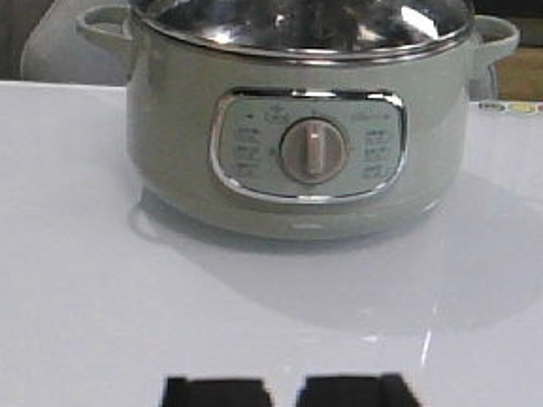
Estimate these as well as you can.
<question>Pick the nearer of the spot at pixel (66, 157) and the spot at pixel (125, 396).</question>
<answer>the spot at pixel (125, 396)</answer>
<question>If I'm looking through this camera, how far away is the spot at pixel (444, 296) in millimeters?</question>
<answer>585 mm</answer>
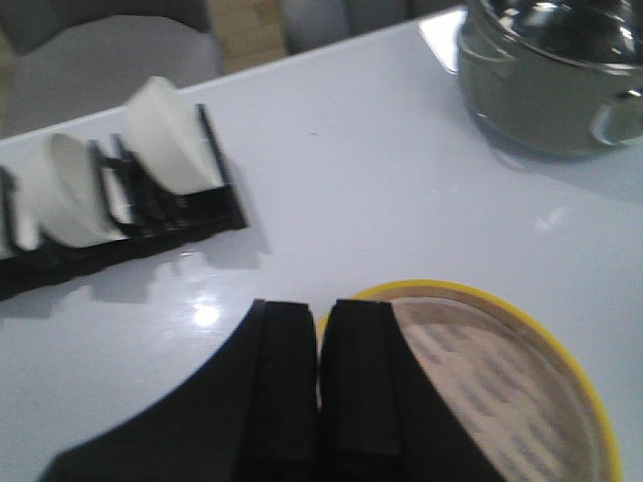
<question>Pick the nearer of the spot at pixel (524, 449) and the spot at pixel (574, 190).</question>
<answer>the spot at pixel (524, 449)</answer>
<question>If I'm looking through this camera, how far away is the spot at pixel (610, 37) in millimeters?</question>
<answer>537 mm</answer>
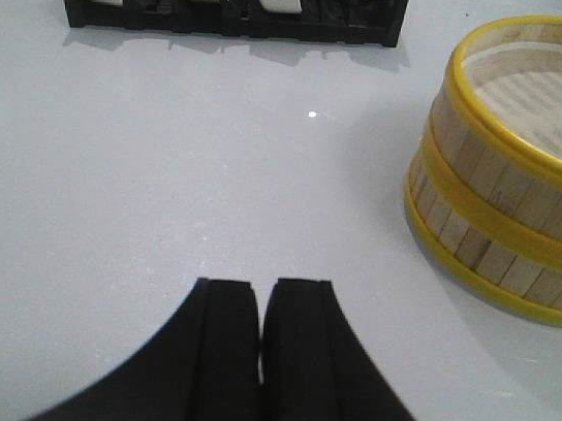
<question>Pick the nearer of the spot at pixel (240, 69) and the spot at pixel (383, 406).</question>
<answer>the spot at pixel (383, 406)</answer>
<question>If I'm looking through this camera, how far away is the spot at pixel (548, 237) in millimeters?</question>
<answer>330 mm</answer>
